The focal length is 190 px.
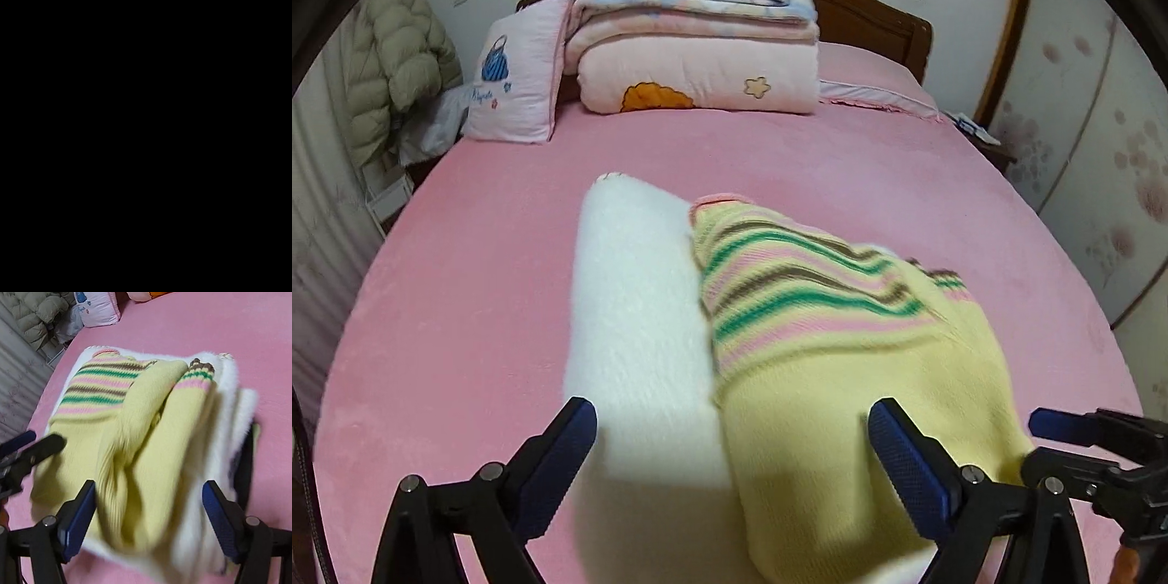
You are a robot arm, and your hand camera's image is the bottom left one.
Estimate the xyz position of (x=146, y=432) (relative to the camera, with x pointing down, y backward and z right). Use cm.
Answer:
(-0.4, -14.1, 0.1)

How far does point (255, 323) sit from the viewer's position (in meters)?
0.38

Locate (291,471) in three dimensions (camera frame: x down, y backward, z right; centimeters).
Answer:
(5.2, -22.3, 22.0)

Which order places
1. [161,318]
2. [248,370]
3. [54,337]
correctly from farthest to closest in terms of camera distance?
1. [54,337]
2. [161,318]
3. [248,370]

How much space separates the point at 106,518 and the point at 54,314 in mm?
1477

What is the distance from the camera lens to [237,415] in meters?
0.20

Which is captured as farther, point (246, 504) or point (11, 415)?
point (11, 415)

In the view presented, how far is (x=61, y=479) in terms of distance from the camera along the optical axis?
0.543 feet

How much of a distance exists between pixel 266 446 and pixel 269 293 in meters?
0.57

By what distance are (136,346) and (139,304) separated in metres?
0.40

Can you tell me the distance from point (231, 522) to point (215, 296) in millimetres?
739

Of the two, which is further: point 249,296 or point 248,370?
point 249,296

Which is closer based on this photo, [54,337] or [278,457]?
[278,457]

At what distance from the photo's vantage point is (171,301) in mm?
632

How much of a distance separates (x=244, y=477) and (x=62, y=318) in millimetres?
1672

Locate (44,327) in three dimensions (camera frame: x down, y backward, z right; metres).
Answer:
(-0.843, -1.137, -0.790)

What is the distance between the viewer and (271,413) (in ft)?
0.91

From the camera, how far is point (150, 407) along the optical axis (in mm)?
146

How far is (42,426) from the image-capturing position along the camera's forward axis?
2.230ft

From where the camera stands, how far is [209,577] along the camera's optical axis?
0.708 feet

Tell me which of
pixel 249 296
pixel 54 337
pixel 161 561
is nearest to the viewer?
pixel 161 561

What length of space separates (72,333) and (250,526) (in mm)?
1640

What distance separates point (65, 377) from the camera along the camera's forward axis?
30.28 inches
